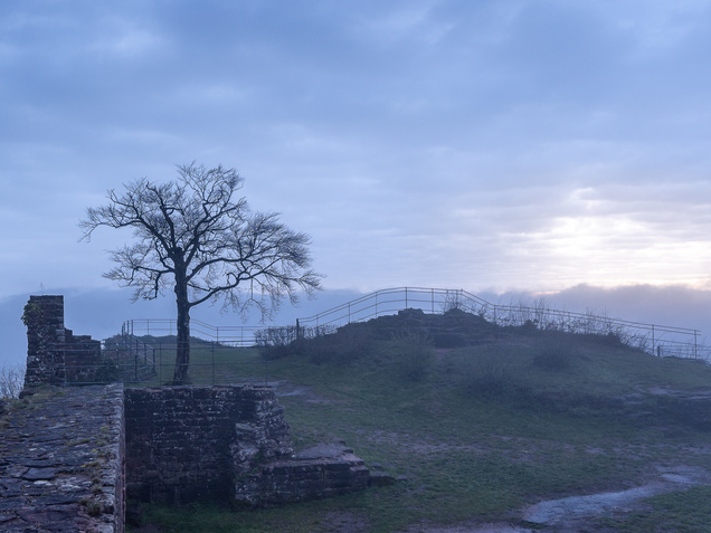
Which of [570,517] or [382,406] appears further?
[382,406]

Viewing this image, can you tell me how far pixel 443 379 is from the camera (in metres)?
24.6

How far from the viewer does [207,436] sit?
1357cm

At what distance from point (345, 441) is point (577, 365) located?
10414mm

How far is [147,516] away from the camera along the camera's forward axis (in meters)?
12.2

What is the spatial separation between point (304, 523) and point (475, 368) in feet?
44.5

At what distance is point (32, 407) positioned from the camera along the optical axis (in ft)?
36.3

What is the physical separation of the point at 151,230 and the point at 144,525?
14.0 meters

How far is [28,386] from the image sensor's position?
14.6 metres

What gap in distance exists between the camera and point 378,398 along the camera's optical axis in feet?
77.3

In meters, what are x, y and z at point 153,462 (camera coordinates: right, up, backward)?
(-3.91, -3.82, -13.08)

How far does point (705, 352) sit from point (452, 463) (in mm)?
20959

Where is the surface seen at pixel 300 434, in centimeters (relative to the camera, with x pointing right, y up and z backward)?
(-156, -448, -1838)

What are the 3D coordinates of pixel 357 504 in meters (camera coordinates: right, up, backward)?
(-0.06, -4.46, -13.07)

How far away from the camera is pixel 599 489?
1472cm

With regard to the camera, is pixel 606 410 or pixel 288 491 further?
pixel 606 410

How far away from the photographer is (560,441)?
1892 centimetres

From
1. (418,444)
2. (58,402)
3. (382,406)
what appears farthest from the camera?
(382,406)

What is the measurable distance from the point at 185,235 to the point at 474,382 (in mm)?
10799

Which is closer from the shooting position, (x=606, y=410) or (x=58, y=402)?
(x=58, y=402)

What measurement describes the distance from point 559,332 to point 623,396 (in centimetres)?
897

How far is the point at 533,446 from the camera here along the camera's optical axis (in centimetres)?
1837

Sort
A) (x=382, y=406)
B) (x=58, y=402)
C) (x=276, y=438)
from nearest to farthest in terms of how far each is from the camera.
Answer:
(x=58, y=402)
(x=276, y=438)
(x=382, y=406)
